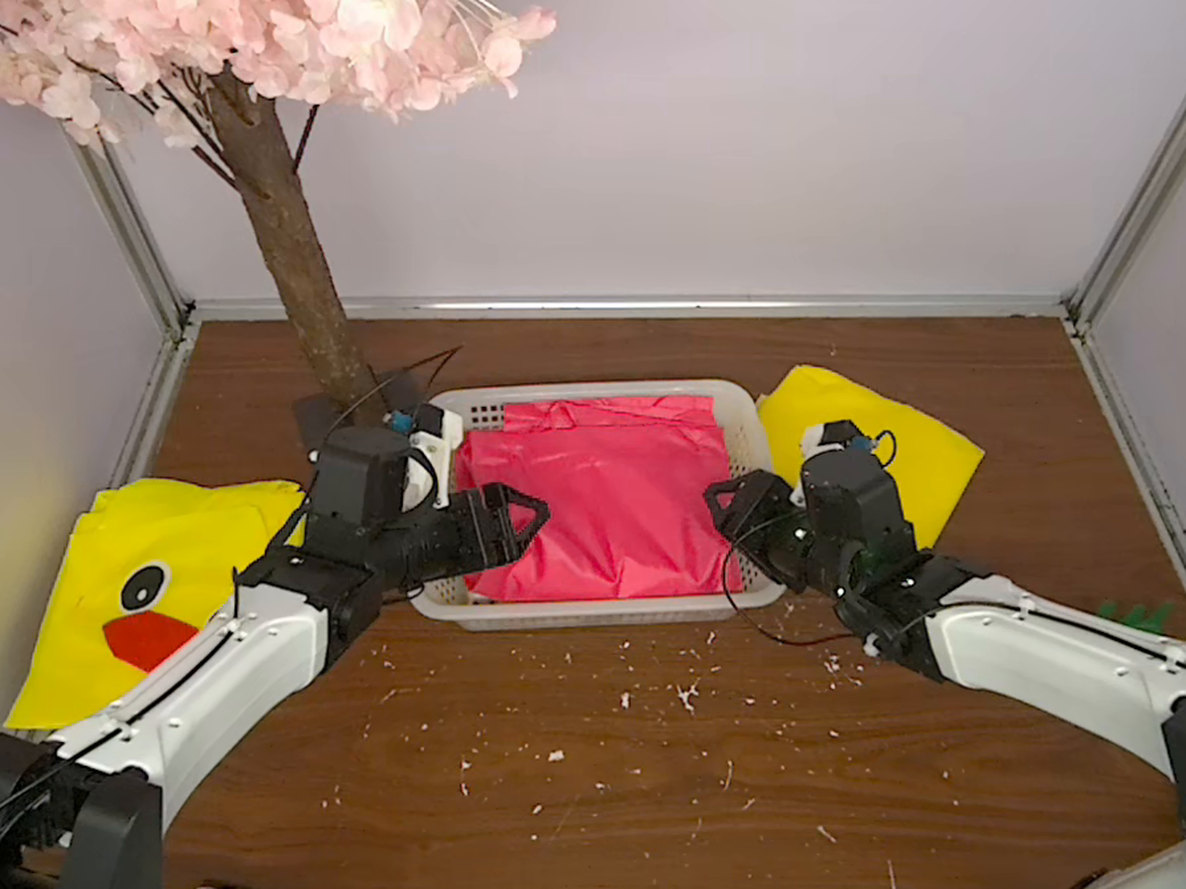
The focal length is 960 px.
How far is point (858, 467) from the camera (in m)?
0.699
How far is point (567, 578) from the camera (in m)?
0.861
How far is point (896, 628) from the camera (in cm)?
65.8
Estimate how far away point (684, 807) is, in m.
0.849
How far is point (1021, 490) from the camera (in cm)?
107.1
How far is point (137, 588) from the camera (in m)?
0.972
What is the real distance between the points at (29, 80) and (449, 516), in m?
0.468
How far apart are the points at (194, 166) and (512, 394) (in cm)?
38.1
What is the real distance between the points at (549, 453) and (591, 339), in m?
0.278
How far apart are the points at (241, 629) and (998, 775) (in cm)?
67.9
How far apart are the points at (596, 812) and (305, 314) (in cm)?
53.6
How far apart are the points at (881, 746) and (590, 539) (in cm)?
32.7
